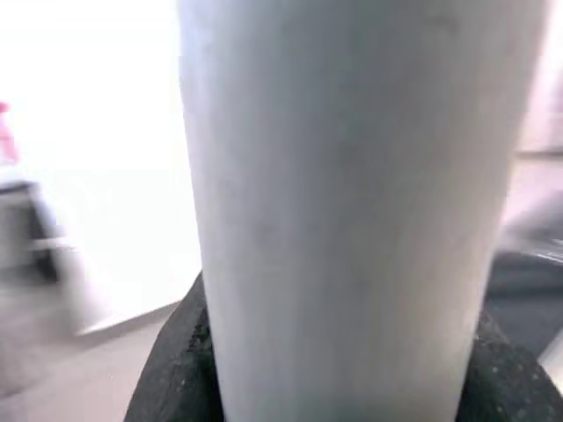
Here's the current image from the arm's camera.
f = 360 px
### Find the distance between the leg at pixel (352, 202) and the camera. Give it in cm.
4.5 centimetres

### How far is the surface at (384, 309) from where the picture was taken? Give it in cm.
5.0 centimetres

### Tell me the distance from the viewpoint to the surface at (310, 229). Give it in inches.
1.8 inches

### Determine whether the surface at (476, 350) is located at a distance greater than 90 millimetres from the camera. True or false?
false

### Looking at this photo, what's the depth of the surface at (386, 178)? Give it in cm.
4.4 centimetres

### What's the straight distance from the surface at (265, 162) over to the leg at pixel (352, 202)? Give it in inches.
0.5 inches

